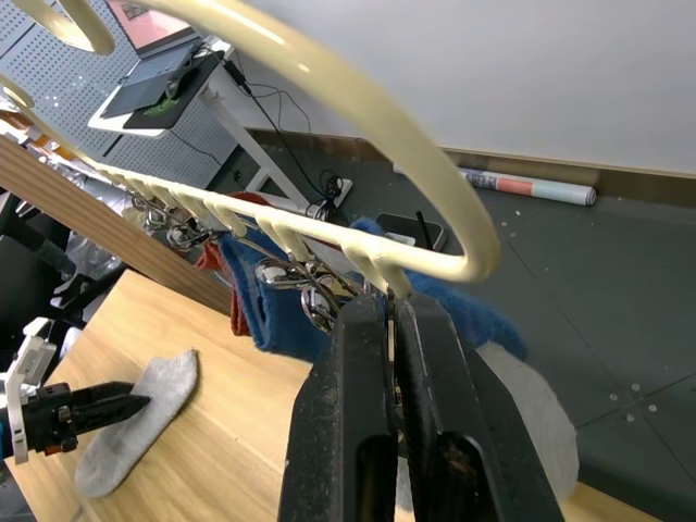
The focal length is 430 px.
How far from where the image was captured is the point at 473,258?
0.251 ft

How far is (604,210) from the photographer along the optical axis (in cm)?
107.6

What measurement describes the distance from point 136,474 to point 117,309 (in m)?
0.262

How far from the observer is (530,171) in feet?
3.805

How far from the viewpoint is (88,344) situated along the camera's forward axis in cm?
59.9

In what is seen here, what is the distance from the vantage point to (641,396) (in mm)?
848

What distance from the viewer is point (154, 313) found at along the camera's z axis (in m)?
0.560

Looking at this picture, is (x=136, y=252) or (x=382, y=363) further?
(x=136, y=252)

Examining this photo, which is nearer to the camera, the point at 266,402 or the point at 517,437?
the point at 517,437

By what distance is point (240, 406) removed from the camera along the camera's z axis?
41.2cm

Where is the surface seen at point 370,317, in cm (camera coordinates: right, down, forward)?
(0.4, 1.1, 7.8)

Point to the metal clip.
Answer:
(388, 326)

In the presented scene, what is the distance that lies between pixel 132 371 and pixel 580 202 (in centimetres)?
108.3

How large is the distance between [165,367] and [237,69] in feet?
2.720

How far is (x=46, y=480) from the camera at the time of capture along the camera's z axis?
48.9 centimetres

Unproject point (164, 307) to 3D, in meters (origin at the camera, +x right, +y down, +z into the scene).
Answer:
(-0.241, 0.065, 0.557)

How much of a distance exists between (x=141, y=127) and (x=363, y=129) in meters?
1.141
